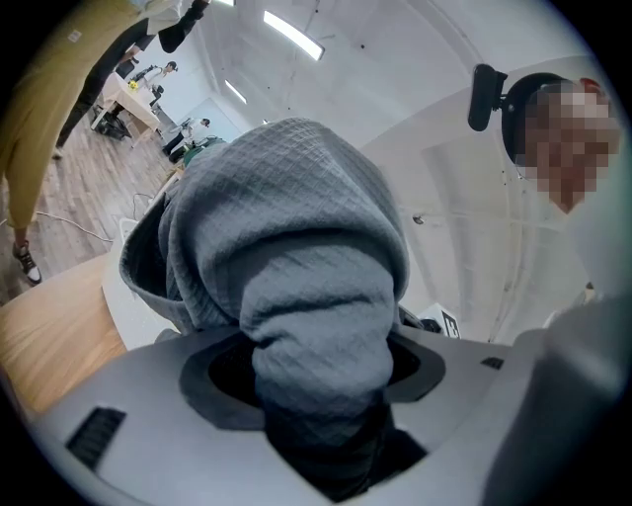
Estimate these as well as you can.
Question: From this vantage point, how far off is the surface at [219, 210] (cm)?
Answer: 5.8

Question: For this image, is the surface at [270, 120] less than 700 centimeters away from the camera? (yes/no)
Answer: Yes.

